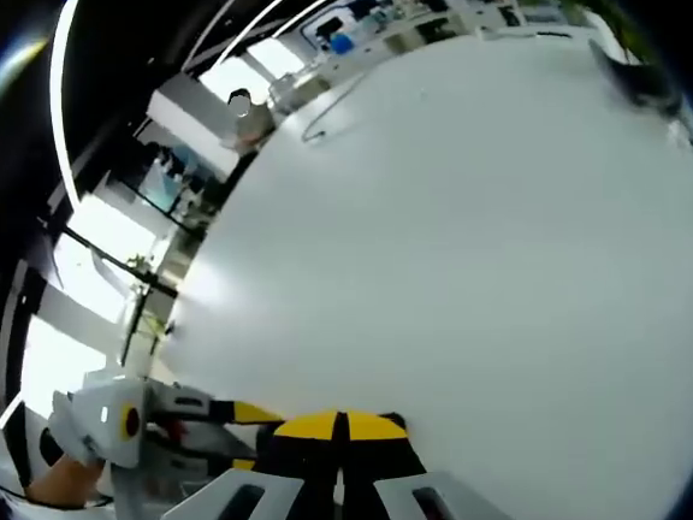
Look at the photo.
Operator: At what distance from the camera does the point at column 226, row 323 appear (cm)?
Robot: 36.4 centimetres
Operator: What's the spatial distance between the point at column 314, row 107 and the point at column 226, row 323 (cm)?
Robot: 87.5 centimetres
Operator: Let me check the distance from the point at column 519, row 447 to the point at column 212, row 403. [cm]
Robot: 22.8 centimetres
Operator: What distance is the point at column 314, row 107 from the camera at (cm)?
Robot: 87.6 centimetres
